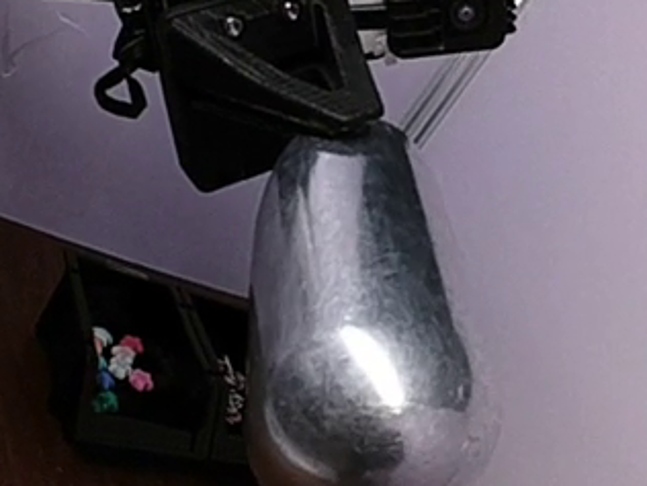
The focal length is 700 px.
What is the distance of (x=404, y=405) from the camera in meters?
0.13

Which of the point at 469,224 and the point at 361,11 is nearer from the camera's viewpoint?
the point at 361,11

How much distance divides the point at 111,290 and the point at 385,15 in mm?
447

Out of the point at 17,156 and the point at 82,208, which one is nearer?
the point at 17,156

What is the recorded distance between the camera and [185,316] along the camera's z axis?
0.63m

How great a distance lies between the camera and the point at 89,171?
760 mm

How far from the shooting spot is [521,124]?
2.744 ft

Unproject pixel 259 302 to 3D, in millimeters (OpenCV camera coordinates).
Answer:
(-15, 14, 162)

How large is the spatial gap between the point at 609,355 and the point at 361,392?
0.61 metres

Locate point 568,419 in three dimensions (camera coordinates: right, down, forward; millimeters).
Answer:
(250, 188, 679)

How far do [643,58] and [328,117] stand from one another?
67.8 cm

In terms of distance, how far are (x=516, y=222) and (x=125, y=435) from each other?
0.51 m

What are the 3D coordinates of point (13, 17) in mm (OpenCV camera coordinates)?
(-314, -215, 622)

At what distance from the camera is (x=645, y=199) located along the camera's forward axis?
684 millimetres

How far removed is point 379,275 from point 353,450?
3.8 cm

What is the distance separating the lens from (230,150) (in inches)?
9.45

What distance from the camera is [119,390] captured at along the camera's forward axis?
59.3 cm

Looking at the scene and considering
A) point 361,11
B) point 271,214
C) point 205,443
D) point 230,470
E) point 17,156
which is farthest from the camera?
point 17,156

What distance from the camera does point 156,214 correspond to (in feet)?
2.73

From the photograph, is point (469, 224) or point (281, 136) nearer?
point (281, 136)

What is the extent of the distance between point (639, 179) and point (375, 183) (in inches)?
24.48

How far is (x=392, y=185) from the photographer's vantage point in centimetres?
17.2

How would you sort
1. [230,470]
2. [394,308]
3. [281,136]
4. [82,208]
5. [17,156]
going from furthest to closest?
[82,208], [17,156], [230,470], [281,136], [394,308]
